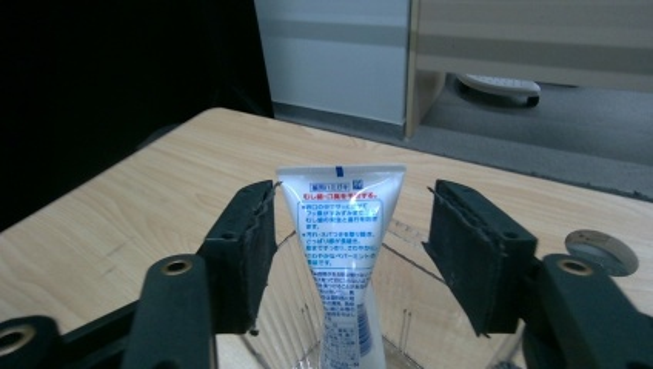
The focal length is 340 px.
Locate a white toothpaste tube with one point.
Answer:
(344, 254)

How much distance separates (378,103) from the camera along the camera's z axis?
1.474 meters

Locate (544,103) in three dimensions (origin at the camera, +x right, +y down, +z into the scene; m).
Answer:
(1.101, -0.406, 1.675)

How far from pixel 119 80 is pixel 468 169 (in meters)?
1.206

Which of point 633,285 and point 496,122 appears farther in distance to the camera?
point 496,122

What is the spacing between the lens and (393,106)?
145.0cm

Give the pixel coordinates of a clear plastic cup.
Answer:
(419,306)

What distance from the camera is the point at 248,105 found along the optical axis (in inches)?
56.13

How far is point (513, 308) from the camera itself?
70 millimetres

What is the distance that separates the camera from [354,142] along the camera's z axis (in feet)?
1.466

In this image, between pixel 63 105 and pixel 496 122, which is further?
pixel 496 122

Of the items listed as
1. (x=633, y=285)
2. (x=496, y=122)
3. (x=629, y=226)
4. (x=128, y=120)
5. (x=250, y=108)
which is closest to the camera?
(x=633, y=285)

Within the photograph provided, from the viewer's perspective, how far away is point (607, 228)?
0.296 meters

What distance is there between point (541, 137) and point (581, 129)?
7.46 inches

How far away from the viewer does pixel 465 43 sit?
1162 mm

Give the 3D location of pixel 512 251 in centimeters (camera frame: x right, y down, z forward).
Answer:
(3.7, 1.4, 6.7)

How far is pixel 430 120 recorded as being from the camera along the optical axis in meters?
1.651

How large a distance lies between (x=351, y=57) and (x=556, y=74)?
0.734 meters

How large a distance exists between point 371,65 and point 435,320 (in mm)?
1283
